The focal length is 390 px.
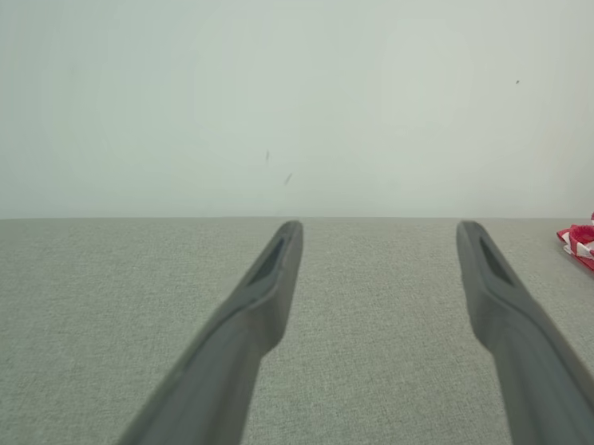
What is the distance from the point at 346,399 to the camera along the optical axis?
25.0 centimetres

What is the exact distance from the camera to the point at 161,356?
0.280 m

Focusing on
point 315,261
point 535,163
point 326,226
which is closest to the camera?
point 315,261

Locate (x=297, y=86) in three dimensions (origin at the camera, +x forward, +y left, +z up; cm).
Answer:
(55.0, -0.3, 19.3)

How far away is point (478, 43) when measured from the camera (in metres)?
0.549

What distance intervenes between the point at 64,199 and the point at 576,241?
26.30 inches

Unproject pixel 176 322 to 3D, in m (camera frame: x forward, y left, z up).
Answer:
(0.307, 0.087, -0.075)

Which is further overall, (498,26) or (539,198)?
(539,198)

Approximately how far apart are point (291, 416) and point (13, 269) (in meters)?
0.272

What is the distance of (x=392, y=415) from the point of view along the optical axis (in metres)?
0.240

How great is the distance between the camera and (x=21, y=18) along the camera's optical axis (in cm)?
47.3

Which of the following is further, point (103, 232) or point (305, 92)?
point (305, 92)

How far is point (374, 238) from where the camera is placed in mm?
436

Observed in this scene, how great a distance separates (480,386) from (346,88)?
1.453 ft

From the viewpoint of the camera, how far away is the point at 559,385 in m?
0.054

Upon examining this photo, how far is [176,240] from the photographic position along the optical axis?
1.364 feet

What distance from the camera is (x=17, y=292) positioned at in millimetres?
335

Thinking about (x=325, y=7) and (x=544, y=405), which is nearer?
(x=544, y=405)

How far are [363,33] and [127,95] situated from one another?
32.2 centimetres

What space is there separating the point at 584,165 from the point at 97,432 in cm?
85.4

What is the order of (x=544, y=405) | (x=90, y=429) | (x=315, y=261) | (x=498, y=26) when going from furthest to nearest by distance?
1. (x=498, y=26)
2. (x=315, y=261)
3. (x=90, y=429)
4. (x=544, y=405)

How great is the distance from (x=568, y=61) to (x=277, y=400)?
2.302 feet

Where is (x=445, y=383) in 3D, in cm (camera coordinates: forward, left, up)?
(25.9, -10.6, -11.6)
